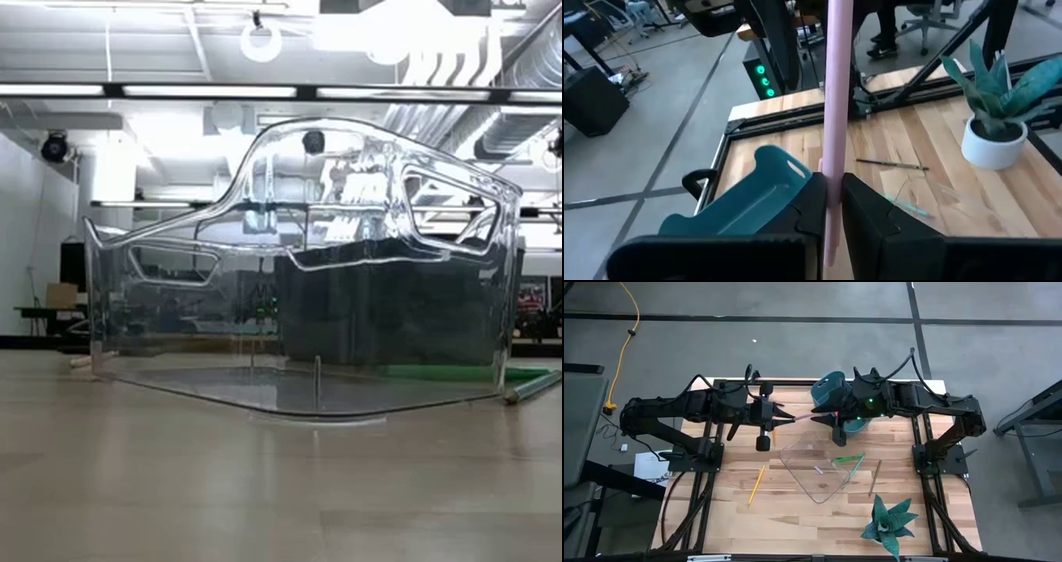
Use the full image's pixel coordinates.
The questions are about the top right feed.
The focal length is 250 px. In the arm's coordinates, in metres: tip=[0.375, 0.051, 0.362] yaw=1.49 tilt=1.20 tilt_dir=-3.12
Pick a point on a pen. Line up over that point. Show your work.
Pen: pixel (836, 116)
Going straight down, the gripper lands at: (838, 186)
Offset right in the image ≈ 0.006 m
Offset up in the image ≈ 0.007 m
Image right, in the arm's axes = (cos(yaw), sin(yaw)) = (cos(1.49), sin(1.49)) = (0.081, 0.997)
Image up, in the arm's axes = (-sin(yaw), cos(yaw)) = (-0.997, 0.081)
Move = offset right × image right + offset up × image up = 0.006 × (0.081, 0.997) + 0.007 × (-0.997, 0.081) = (-0.006, 0.007) m
Goal = tip + move = (0.375, 0.051) + (-0.006, 0.007) = (0.369, 0.058) m
Length of the move = √((-0.006)² + 0.007²) = 0.009 m
Lined up already (within 0.02 m)? 0.009 < 0.02, so yes
